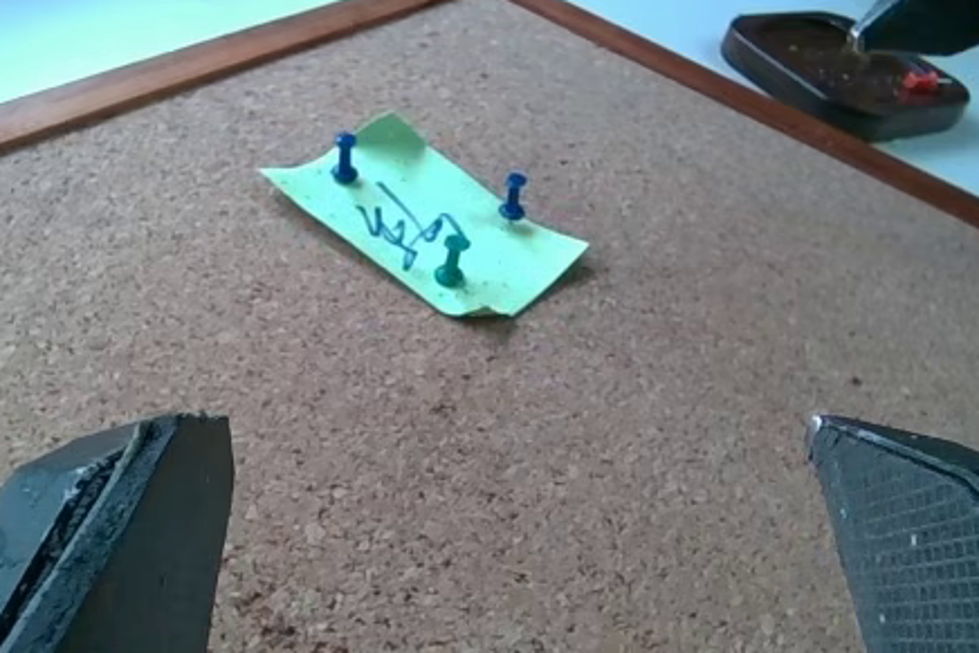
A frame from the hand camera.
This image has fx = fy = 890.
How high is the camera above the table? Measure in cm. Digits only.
15.7
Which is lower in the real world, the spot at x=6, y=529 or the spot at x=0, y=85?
spot at x=0, y=85
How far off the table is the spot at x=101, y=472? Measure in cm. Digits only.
9.1
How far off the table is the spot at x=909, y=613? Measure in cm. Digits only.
8.9
